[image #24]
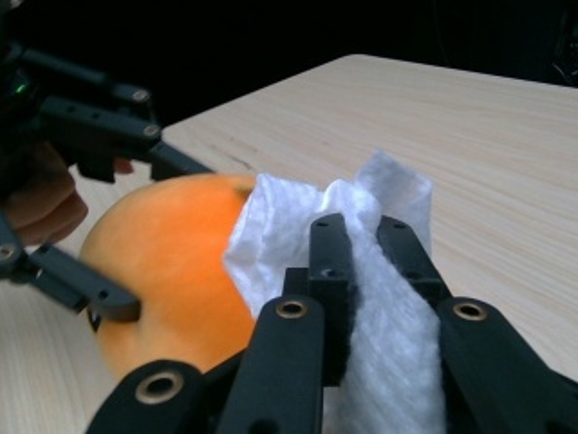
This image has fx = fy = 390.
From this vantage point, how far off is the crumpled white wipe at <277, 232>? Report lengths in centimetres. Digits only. 9
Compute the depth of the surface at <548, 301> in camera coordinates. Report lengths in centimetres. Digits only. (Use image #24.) 21
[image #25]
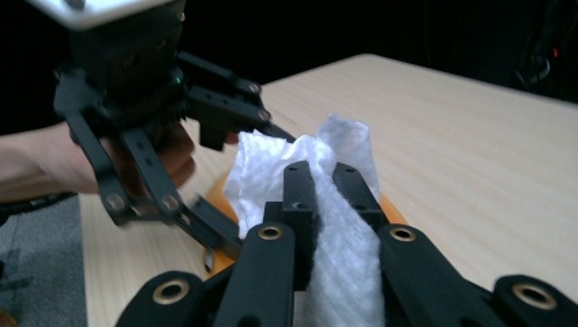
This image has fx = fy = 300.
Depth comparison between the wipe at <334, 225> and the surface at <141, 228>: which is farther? surface at <141, 228>
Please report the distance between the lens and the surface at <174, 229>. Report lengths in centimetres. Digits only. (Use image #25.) 29
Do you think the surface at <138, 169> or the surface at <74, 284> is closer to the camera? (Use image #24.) surface at <74, 284>
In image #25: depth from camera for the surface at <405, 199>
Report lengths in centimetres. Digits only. 29
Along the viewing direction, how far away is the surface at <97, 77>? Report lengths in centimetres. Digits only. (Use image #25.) 14
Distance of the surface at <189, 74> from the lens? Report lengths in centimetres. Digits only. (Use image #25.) 18
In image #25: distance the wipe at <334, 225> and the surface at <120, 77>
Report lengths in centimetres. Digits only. 13
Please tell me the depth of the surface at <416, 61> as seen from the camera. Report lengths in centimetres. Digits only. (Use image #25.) 152
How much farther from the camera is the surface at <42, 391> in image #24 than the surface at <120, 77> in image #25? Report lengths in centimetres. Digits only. 9
